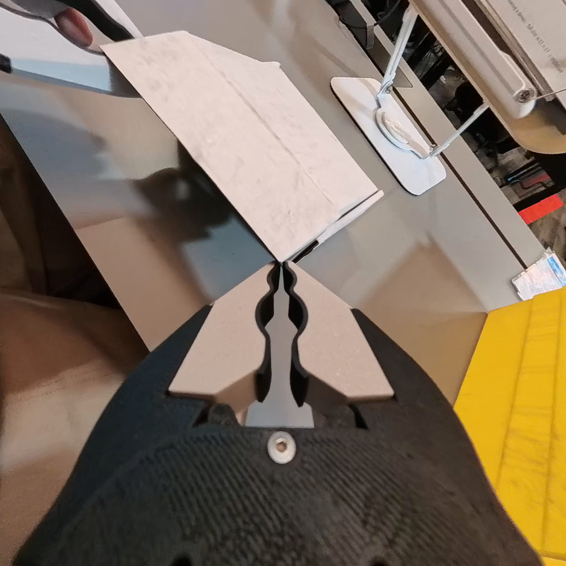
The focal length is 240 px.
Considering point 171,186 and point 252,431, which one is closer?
point 252,431

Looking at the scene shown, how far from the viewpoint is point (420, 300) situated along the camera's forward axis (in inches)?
10.98

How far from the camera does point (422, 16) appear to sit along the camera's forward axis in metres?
0.260

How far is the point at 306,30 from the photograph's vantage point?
1.289 ft

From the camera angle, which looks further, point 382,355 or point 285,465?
point 382,355

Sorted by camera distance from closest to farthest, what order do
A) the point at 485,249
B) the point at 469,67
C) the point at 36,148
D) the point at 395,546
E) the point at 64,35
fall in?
the point at 395,546, the point at 64,35, the point at 36,148, the point at 469,67, the point at 485,249

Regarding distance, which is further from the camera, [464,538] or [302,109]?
[302,109]

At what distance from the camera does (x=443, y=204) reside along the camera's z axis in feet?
1.294

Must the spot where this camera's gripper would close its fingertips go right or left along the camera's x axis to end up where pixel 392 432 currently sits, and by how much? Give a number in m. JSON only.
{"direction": "right", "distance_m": 0.026}

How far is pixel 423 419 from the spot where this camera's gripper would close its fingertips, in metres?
0.111

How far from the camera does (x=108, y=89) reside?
137mm

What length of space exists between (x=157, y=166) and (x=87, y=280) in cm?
18.4

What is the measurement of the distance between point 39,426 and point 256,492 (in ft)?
0.699

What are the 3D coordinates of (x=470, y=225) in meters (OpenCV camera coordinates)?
(0.324, -0.099, 0.411)

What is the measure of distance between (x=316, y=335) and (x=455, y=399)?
0.256 m

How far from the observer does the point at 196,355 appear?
7.5 centimetres

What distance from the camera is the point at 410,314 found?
0.861ft

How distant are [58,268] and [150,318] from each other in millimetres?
182

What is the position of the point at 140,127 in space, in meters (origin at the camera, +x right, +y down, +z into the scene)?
(-0.117, -0.128, 0.195)

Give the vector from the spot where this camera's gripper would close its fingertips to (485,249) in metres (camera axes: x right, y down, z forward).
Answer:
(0.345, -0.043, 0.252)

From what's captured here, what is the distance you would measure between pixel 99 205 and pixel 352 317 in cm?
17.9

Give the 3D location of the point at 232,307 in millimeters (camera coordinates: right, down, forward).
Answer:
(-20, 10, 94)

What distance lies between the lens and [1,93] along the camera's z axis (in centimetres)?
15.8

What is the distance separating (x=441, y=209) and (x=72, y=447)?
20.36 inches

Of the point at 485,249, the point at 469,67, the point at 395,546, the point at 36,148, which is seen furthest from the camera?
the point at 485,249

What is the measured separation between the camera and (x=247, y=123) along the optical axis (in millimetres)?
141

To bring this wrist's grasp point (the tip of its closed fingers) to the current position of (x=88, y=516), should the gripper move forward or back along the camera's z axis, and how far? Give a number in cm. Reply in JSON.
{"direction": "back", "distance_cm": 11.2}
